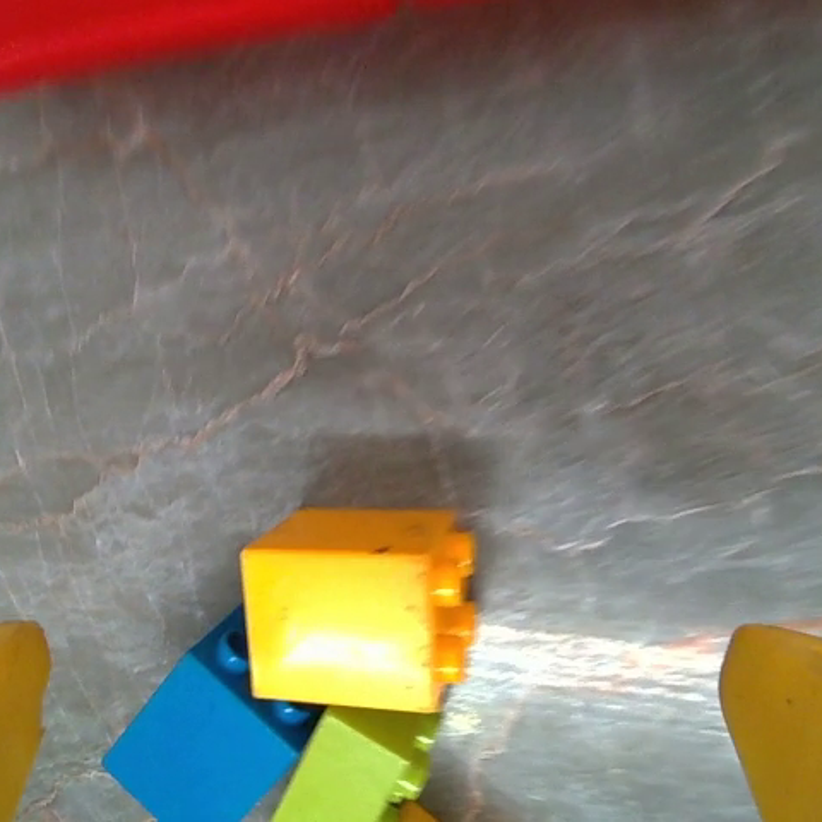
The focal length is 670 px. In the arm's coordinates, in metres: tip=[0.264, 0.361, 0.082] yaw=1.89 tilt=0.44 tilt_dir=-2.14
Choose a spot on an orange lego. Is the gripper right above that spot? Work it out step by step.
Orange lego: pixel (357, 608)
Where the gripper would land: (441, 570)
Error right in the image ~ -0.016 m
Error up in the image ~ -0.008 m
Image right, in the arm's axes = (cos(yaw), sin(yaw)) = (cos(1.89), sin(1.89)) = (-0.314, 0.949)
Image up, in the arm's axes = (-sin(yaw), cos(yaw)) = (-0.949, -0.314)
Move = error right * image right + error up * image up = -0.016 * (-0.314, 0.949) + (-0.008) * (-0.949, -0.314) = (0.013, -0.013) m
New position = tip + move = (0.264, 0.361) + (0.013, -0.013) = (0.277, 0.348) m
Distance to move = sqrt(0.013**2 + (-0.013)**2) = 0.018 m
Lined up (within 0.02 m)? 0.018 < 0.02, so yes
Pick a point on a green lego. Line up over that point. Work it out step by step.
Green lego: pixel (365, 762)
Where the gripper would land: (441, 570)
Error right in the image ~ -0.014 m
Error up in the image ~ -0.040 m
Image right, in the arm's axes = (cos(yaw), sin(yaw)) = (cos(1.89), sin(1.89)) = (-0.314, 0.949)
Image up, in the arm's axes = (-sin(yaw), cos(yaw)) = (-0.949, -0.314)
Move = error right * image right + error up * image up = -0.014 * (-0.314, 0.949) + (-0.040) * (-0.949, -0.314) = (0.042, -0.001) m
New position = tip + move = (0.264, 0.361) + (0.042, -0.001) = (0.306, 0.360) m
Distance to move = sqrt(0.042**2 + (-0.001)**2) = 0.042 m
Already lined up (within 0.02 m)? 0.042 >= 0.02, so no
